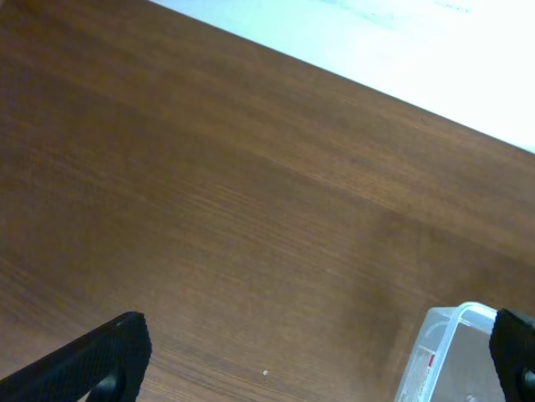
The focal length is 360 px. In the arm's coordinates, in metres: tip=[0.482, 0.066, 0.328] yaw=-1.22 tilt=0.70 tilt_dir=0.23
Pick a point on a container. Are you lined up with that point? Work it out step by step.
Container: pixel (451, 377)
Spot straight below the gripper: (290, 299)
Gap right in the image ~ 0.192 m
Gap up in the image ~ -0.088 m
Image right, in the arm's axes = (cos(yaw), sin(yaw)) = (cos(-1.22), sin(-1.22)) = (0.344, -0.939)
Image up, in the arm's axes = (-sin(yaw), cos(yaw)) = (0.939, 0.344)
Move = gap right * image right + gap up * image up = 0.192 * (0.344, -0.939) + (-0.088) * (0.939, 0.344) = (-0.017, -0.211) m
New position = tip + move = (0.482, 0.066) + (-0.017, -0.211) = (0.465, -0.145) m
Distance to move = sqrt((-0.017)**2 + (-0.211)**2) = 0.212 m
Lined up (within 0.02 m)? 0.212 >= 0.02, so no
